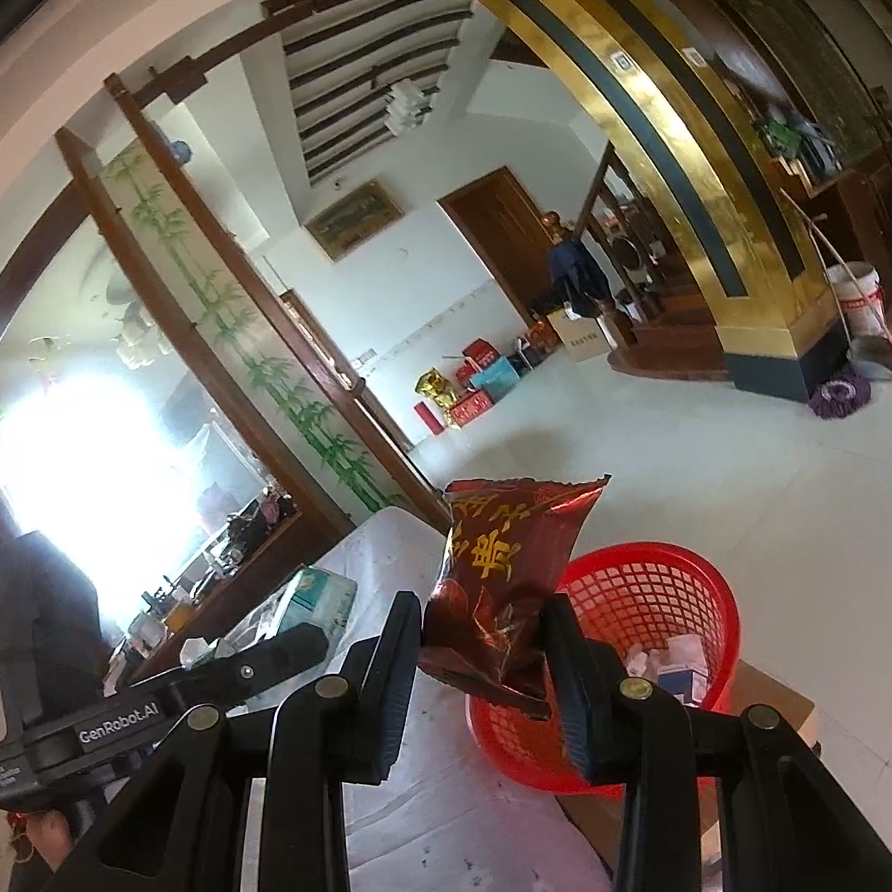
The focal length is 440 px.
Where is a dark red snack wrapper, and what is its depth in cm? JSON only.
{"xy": [515, 530], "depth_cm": 11.1}
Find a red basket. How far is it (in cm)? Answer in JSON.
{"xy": [642, 594], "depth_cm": 35.2}
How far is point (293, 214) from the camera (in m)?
3.359
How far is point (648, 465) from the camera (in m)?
1.860
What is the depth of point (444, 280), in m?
4.304
